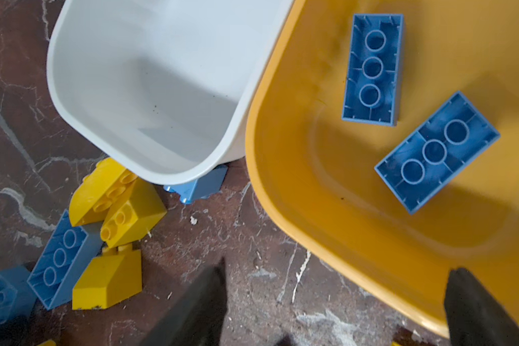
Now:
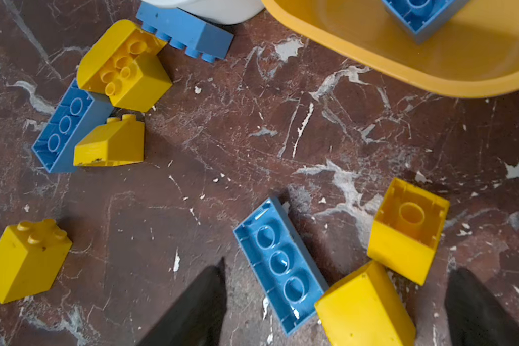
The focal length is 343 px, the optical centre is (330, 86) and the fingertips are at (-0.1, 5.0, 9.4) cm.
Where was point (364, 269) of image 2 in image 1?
out of view
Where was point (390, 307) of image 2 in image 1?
out of view
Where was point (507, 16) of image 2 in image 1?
[500, 180]
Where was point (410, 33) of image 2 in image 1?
[404, 211]
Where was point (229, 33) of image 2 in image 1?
[222, 167]
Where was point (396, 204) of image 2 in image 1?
out of view
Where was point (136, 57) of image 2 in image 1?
[130, 198]
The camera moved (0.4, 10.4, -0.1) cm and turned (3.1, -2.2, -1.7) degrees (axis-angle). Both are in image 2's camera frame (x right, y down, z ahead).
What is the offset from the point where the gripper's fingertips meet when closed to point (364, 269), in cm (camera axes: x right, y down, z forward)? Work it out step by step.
In image 1: out of view, so can't triangulate
Depth by eye ≈ 17.3 cm
Right of the camera ≈ 1.7 cm
Down from the camera ≈ 8.6 cm
From the fingertips = (right, down, depth) - fingertips = (1.7, 8.6, 17.3) - (-0.1, 5.0, 9.4) = (1.8, 3.6, 7.9) cm
Between the fingers? no
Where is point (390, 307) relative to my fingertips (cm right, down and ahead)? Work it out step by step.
In image 1: out of view, so can't triangulate
Depth by eye ≈ 16.8 cm
Right of the camera ≈ 2.9 cm
Down from the camera ≈ 10.2 cm
From the fingertips = (right, down, depth) - fingertips = (2.9, 10.2, 16.8) - (-0.1, 5.0, 9.4) = (3.0, 5.2, 7.4) cm
Between the fingers? no
